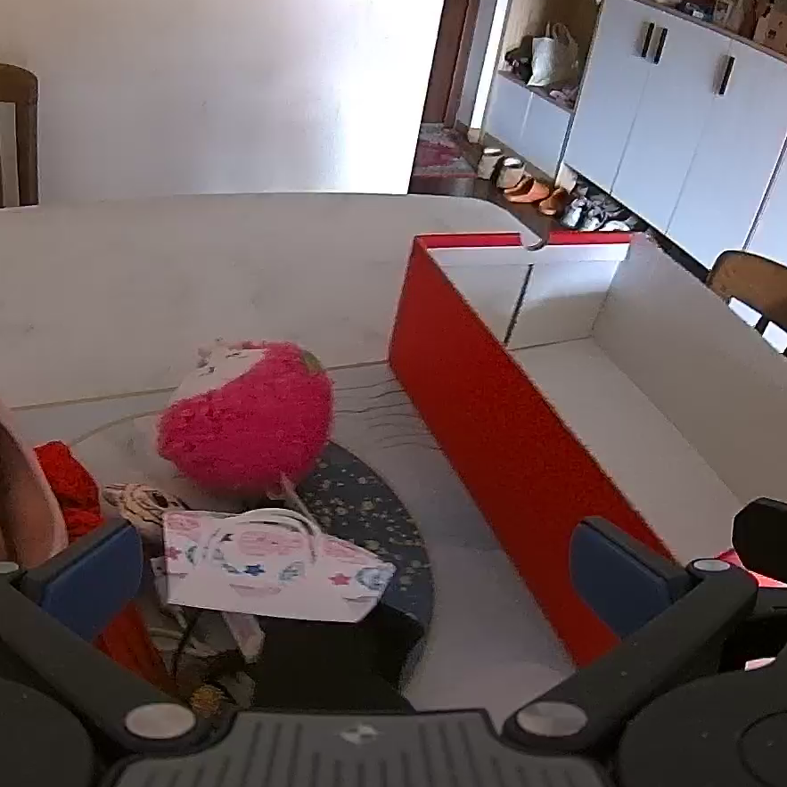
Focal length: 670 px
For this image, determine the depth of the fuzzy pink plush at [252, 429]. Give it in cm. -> 32cm
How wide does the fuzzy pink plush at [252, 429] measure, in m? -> 0.08m
